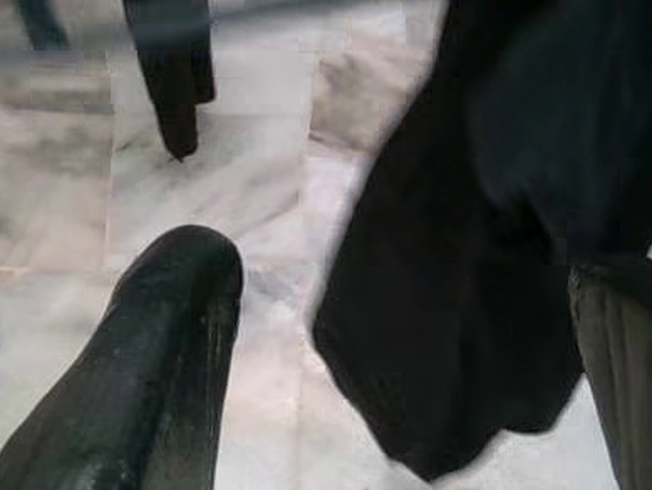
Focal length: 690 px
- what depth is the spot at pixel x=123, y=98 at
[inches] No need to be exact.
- I'd say 48 inches.
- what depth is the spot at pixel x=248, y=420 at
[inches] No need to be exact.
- I'd say 34 inches.
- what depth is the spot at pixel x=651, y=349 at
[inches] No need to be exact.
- I'd say 3 inches.
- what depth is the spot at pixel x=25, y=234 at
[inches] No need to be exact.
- I'd say 41 inches.
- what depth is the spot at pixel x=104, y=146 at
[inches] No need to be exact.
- I'd say 45 inches.
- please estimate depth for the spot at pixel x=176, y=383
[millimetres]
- Around 66 millimetres.
